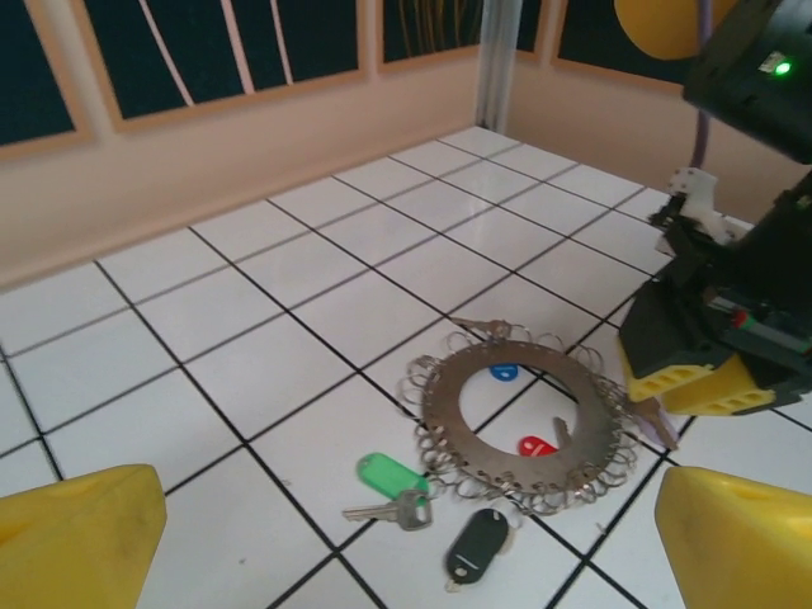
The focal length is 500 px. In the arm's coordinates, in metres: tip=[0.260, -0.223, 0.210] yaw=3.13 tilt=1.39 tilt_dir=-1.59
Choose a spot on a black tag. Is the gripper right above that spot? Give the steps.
Black tag: at (476, 547)
Spot straight below the gripper: below the image
Offset right in the image ≈ 0.042 m
Offset up in the image ≈ 0.089 m
Image right, in the arm's axes = (cos(yaw), sin(yaw)) = (cos(3.13), sin(3.13)) = (-1.000, 0.012)
Image up, in the arm's axes = (-sin(yaw), cos(yaw)) = (-0.012, -1.000)
Move = offset right × image right + offset up × image up = 0.042 × (-1.000, 0.012) + 0.089 × (-0.012, -1.000) = (-0.043, -0.088) m
Goal = tip + move = (0.260, -0.223) + (-0.043, -0.088) = (0.217, -0.311) m
Distance to move = √((-0.043)² + (-0.088)²) = 0.098 m
Lined up (within 0.02 m)? 0.098 ≥ 0.02, so no
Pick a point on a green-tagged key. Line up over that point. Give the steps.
Green-tagged key: at (387, 477)
Spot straight below the gripper: below the image
Offset right in the image ≈ -0.010 m
Offset up in the image ≈ 0.134 m
Image right, in the arm's axes = (cos(yaw), sin(yaw)) = (cos(3.13), sin(3.13)) = (-1.000, 0.012)
Image up, in the arm's axes = (-sin(yaw), cos(yaw)) = (-0.012, -1.000)
Move = offset right × image right + offset up × image up = -0.010 × (-1.000, 0.012) + 0.134 × (-0.012, -1.000) = (0.008, -0.134) m
Goal = tip + move = (0.260, -0.223) + (0.008, -0.134) = (0.268, -0.357) m
Distance to move = √(0.008² + (-0.134)²) = 0.134 m
Lined up already (within 0.02 m)? 0.134 ≥ 0.02, so no
